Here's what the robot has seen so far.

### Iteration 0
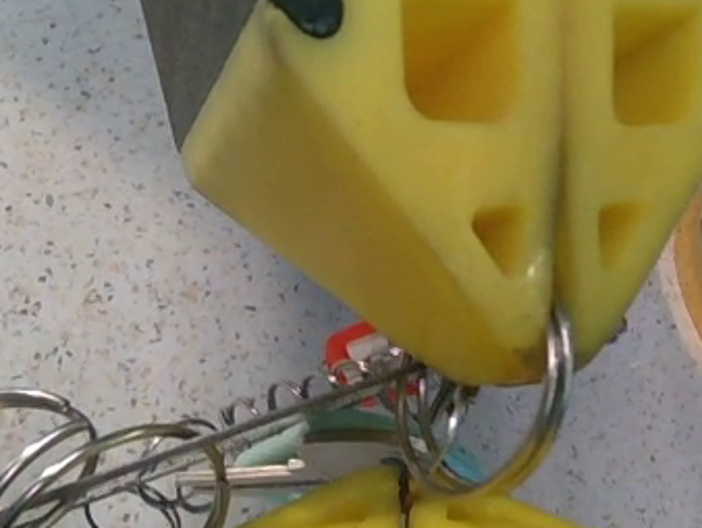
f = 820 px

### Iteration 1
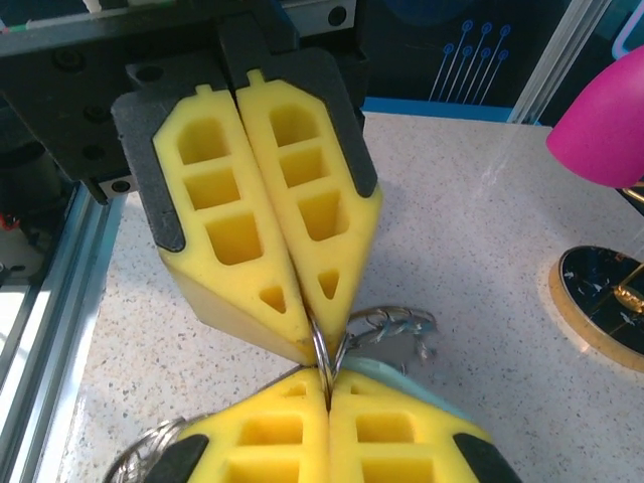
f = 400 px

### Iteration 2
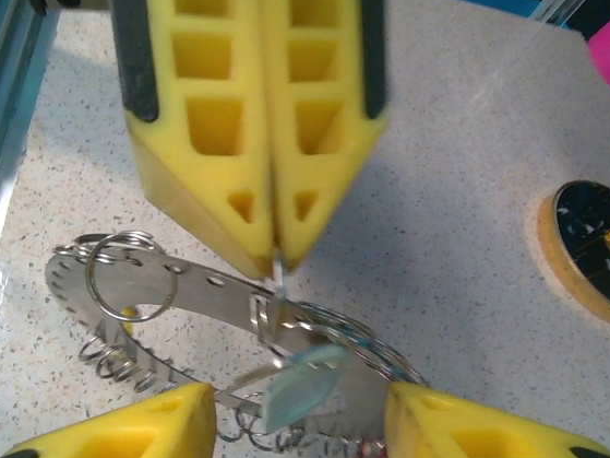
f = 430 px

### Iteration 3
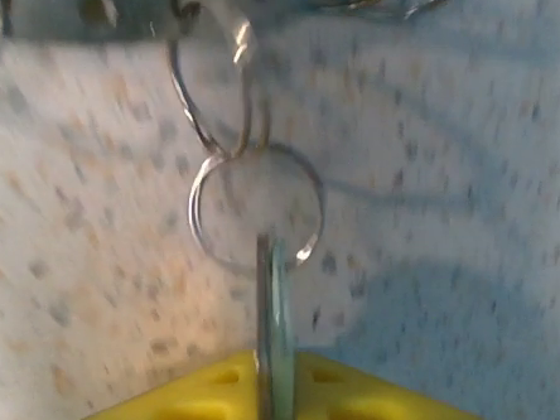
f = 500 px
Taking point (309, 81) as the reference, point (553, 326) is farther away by 50 mm.
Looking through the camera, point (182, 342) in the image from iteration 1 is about 319 mm away.
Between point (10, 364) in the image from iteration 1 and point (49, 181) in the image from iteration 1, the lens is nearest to point (10, 364) in the image from iteration 1.
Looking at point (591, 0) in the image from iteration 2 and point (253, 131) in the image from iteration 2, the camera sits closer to point (253, 131) in the image from iteration 2.
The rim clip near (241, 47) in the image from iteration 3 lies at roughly 76 mm from the camera.
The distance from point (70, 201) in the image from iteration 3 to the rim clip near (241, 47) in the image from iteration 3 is 35 mm.
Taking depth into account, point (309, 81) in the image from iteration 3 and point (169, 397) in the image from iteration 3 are 54 mm apart.
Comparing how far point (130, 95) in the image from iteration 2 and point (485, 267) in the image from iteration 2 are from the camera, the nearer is point (130, 95) in the image from iteration 2.
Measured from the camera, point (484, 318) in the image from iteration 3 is 120 mm away.
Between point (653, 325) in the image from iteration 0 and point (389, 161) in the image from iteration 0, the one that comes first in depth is point (389, 161) in the image from iteration 0.
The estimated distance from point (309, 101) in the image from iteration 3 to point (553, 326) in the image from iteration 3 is 96 mm.
